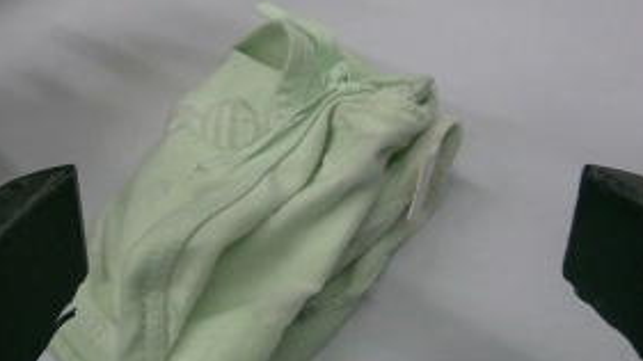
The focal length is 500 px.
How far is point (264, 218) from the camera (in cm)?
13.1
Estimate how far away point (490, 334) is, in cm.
13.1
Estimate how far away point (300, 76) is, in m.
0.167
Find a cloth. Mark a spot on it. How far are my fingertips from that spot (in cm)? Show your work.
Where the fingertips would meet: pixel (317, 174), depth ~ 11.2 cm
Cloth: pixel (275, 225), depth ~ 13.0 cm
Forward = object depth - fingertip depth = 13.0 - 11.2 = 1.8 cm
Right of the fingertips ~ -0.9 cm
Down from the fingertips ~ 1.4 cm
Straight-line distance = sqrt(forward**2 + right**2 + down**2) = sqrt(1.8**2 + (-0.9)**2 + 1.4**2) = 2.5 cm
